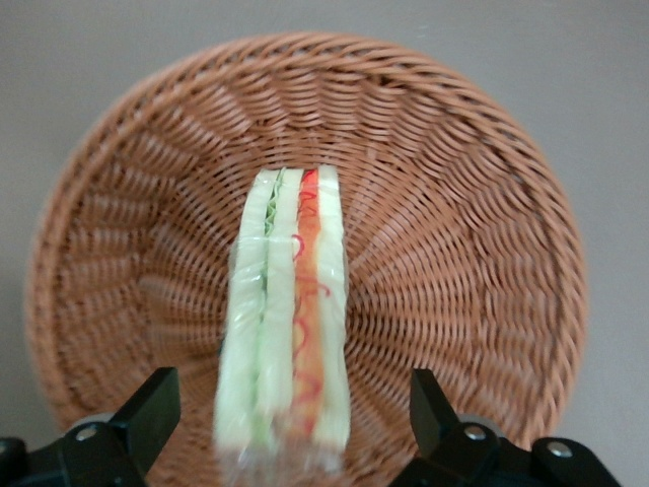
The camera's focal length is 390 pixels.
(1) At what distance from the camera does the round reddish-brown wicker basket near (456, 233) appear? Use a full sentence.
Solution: Measured from the camera, the round reddish-brown wicker basket near (456, 233) is 9.5 inches away.
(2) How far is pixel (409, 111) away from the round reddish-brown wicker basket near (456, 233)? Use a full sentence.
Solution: Measured point to point, pixel (409, 111) and the round reddish-brown wicker basket near (456, 233) are 3.2 inches apart.
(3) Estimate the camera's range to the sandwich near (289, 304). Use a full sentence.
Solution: The camera is separated from the sandwich near (289, 304) by 6.2 inches.
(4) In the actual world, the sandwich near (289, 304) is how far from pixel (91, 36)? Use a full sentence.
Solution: The distance of the sandwich near (289, 304) from pixel (91, 36) is about 8.6 inches.
